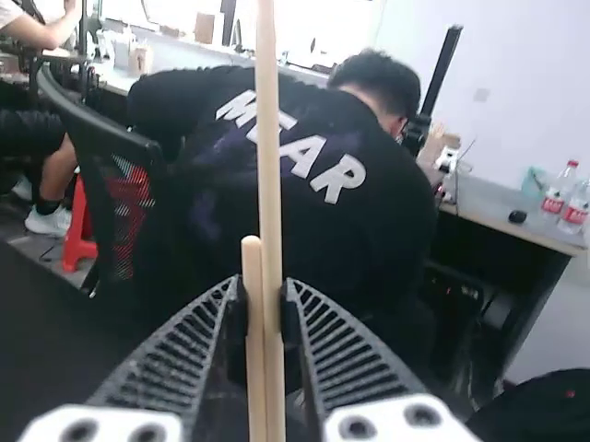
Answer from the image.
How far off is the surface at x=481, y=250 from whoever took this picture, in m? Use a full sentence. Looking through the camera, the surface at x=481, y=250 is about 1.32 meters away.
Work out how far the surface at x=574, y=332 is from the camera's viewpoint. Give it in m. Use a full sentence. From where the picture was taken, the surface at x=574, y=332 is about 1.30 meters away.
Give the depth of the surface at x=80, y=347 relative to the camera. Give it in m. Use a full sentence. The surface at x=80, y=347 lies at roughly 0.41 meters from the camera.
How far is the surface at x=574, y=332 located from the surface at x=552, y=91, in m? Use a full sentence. The actual distance between the surface at x=574, y=332 and the surface at x=552, y=91 is close to 0.78 meters.
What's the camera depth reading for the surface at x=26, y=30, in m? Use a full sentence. In this image, the depth of the surface at x=26, y=30 is roughly 1.36 meters.
